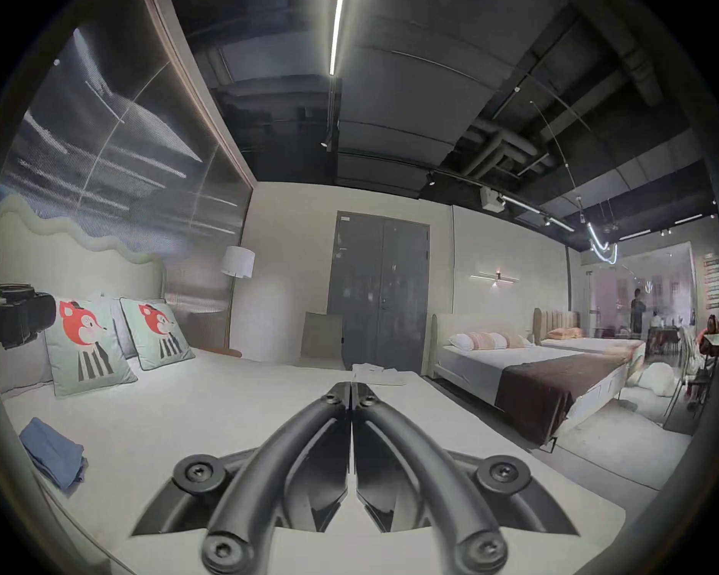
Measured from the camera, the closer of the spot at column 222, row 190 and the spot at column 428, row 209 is the spot at column 222, row 190.
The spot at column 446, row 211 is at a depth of three hundred thirty-two centimetres.
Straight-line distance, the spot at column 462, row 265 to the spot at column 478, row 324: ninety-seven centimetres.
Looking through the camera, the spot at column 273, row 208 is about two hundred ninety-seven centimetres away.
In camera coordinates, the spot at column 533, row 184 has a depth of three hundred centimetres.
